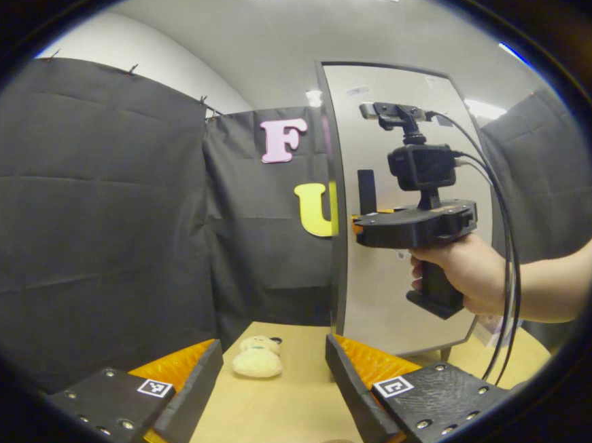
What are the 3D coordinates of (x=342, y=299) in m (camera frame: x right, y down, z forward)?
(0.103, 0.186, 0.427)

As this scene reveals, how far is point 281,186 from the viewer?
1178 mm

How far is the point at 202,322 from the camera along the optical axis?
0.946 metres

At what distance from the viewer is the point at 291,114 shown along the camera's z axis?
1.282m

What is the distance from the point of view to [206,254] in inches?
42.29

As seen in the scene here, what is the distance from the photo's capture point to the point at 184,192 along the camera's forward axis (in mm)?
1016

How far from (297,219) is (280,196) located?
0.567 feet

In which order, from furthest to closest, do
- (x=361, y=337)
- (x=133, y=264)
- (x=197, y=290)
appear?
(x=197, y=290)
(x=133, y=264)
(x=361, y=337)

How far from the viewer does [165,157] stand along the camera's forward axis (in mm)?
888

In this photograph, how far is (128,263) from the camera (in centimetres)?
65.9

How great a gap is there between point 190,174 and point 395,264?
1088 mm

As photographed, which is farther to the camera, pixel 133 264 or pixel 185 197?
pixel 185 197

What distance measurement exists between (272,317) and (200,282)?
446 mm

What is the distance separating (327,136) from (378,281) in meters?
0.371

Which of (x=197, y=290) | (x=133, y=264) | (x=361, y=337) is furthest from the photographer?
(x=197, y=290)

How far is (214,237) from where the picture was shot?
1.132 m

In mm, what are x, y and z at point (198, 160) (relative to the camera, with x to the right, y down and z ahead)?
(-557, -412, 1130)

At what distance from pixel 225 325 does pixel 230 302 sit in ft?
0.583

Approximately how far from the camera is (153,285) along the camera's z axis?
75.2cm

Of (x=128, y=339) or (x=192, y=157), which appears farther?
(x=192, y=157)

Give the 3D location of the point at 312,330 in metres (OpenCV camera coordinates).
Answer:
(0.085, 0.538, 0.835)

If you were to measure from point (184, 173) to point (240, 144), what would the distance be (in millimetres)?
420

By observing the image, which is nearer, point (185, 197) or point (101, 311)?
point (101, 311)
